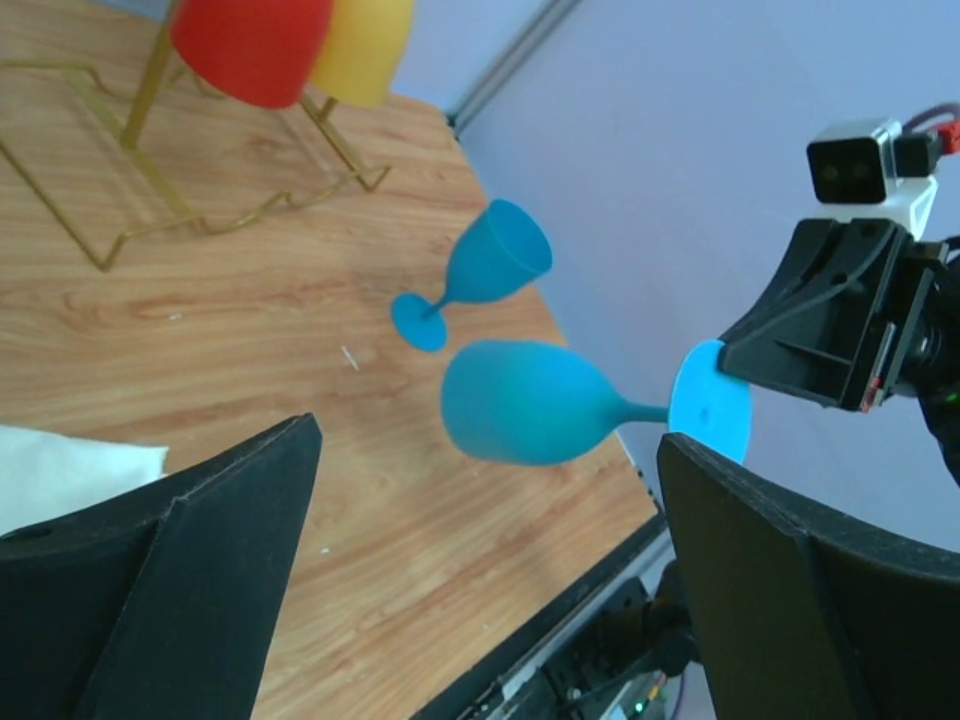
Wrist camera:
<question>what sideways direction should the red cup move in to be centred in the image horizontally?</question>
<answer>Right</answer>
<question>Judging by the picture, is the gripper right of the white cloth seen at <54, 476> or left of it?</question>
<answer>Right</answer>
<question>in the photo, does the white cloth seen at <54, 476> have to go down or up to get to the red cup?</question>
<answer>Up</answer>
